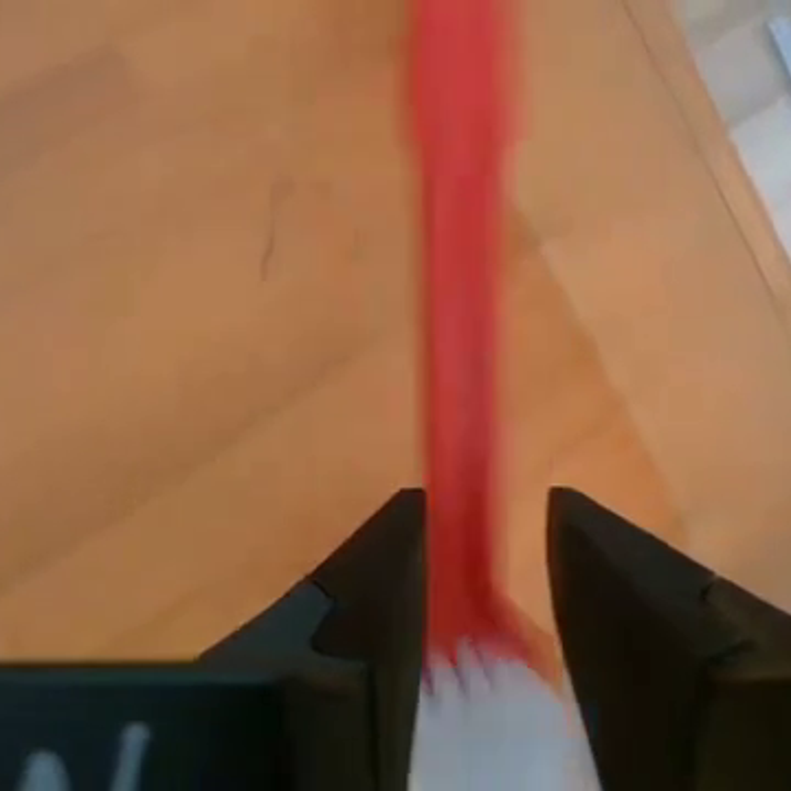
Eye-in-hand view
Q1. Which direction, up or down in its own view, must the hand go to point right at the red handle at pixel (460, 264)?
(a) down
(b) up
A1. b

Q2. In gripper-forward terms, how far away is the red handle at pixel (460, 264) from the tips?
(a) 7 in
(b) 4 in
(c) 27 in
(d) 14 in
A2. b

